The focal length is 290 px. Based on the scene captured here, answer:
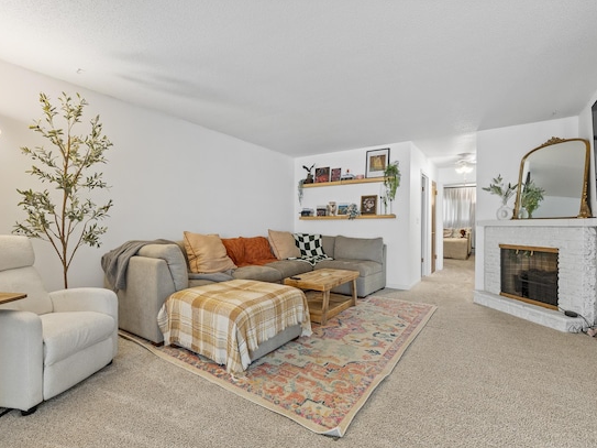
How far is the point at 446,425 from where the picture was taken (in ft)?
5.07

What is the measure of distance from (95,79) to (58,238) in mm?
1512

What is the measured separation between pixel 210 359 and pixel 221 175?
278 centimetres

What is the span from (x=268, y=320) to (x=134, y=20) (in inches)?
88.2

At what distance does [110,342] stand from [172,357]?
0.45 m

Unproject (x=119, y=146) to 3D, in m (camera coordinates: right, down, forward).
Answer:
(-1.96, -0.83, 3.14)

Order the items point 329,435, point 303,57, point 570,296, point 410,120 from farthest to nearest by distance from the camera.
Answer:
point 410,120 > point 570,296 > point 303,57 > point 329,435

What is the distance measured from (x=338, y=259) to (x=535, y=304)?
2510mm

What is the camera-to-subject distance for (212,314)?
213 centimetres

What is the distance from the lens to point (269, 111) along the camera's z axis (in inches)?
138

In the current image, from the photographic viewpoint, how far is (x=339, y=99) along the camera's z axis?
317cm

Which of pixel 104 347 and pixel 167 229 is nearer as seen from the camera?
pixel 104 347

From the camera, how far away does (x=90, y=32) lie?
200cm

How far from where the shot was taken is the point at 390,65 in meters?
2.48

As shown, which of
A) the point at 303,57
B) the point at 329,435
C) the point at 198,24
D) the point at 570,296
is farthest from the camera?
the point at 570,296

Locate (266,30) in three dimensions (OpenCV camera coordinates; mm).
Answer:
(-222, -1303, 1999)

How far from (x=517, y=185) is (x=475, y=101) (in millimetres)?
1437

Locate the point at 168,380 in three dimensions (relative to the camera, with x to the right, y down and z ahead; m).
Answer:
(-0.87, 1.05, 1.92)

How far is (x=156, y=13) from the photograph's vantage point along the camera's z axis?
182cm

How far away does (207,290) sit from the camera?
2.44 m

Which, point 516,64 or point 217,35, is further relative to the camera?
point 516,64

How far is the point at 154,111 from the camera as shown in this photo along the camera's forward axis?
347 centimetres

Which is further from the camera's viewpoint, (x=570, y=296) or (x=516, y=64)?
(x=570, y=296)
